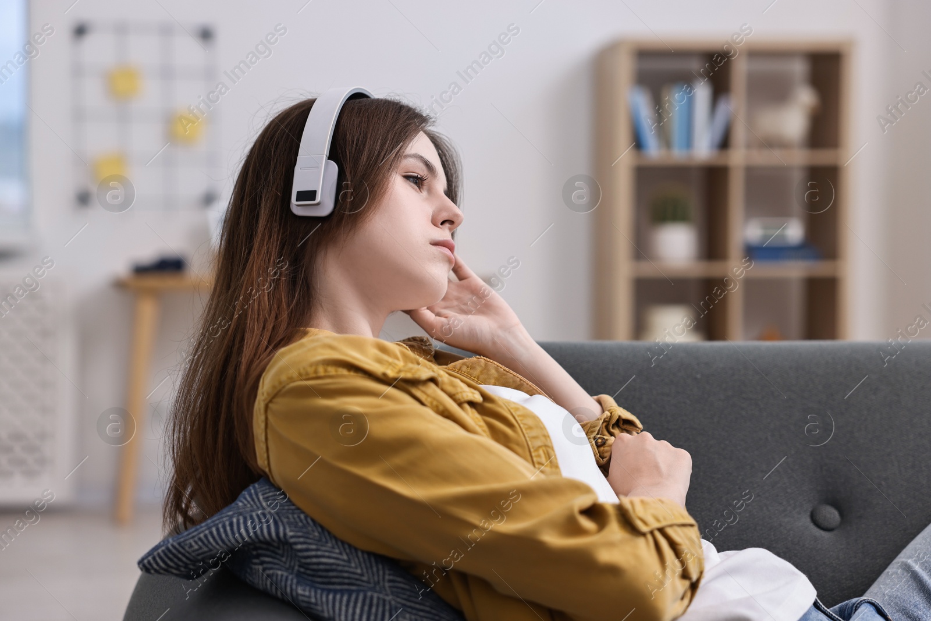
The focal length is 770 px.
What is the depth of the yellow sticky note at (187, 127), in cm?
314.5
